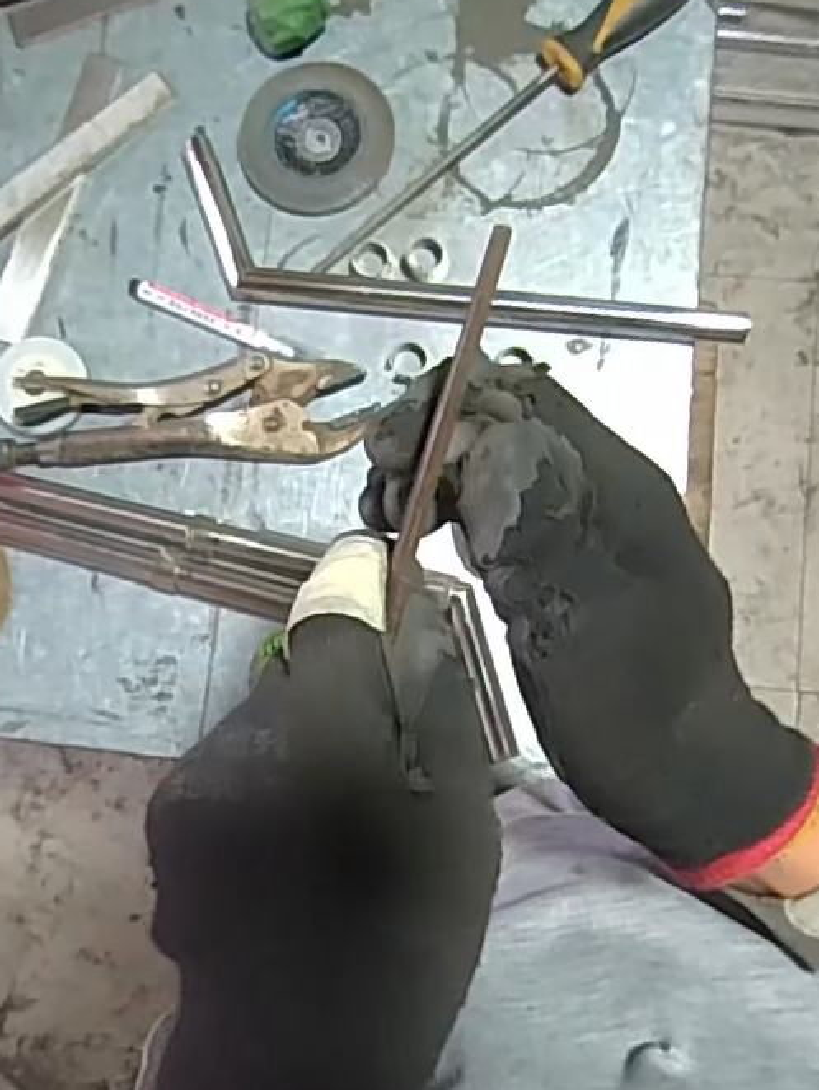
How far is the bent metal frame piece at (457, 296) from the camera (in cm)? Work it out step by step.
Edges: (186, 150), (743, 343)
Actual size parallel to the image plane ≈ 35.3 cm
Size in the image = √((743 − 186)² + (343 − 150)²) = 589 px
Focal length ≈ 970 px
Depth = focal length × actual size ÷ size in the image = 970 × 35.3 ÷ 589 = 58.1 cm
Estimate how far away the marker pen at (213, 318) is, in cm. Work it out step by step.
Edges: (128, 286), (296, 356)
Actual size parallel to the image plane ≈ 11.1 cm
Size in the image = √((296 − 128)² + (356 − 286)²) = 182 px
Depth = focal length × actual size ÷ size in the image = 970 × 11.1 ÷ 182 = 59.2 cm
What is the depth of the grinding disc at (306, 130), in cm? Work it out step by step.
Edges: (236, 138), (395, 138)
Actual size parallel to the image plane ≈ 9.8 cm
Size in the image = 395 − 236 = 159 px
Depth = focal length × actual size ÷ size in the image = 970 × 9.8 ÷ 159 = 59.8 cm
